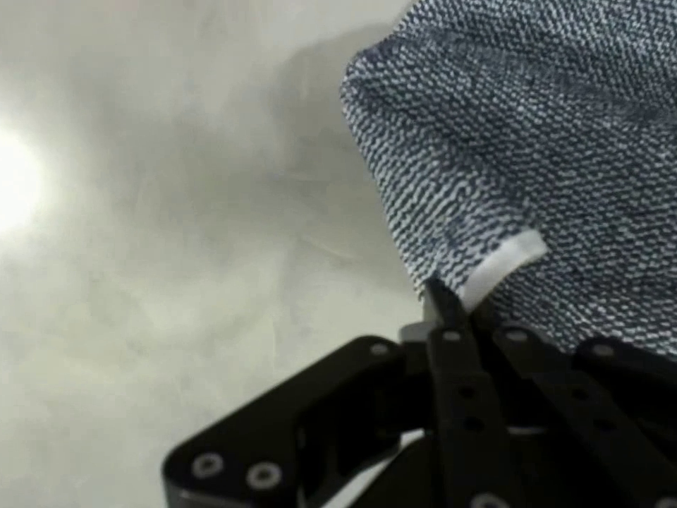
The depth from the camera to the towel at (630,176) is 7.1 inches.
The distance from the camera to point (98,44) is 10.0 inches.
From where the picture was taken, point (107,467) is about 13.9 inches away.
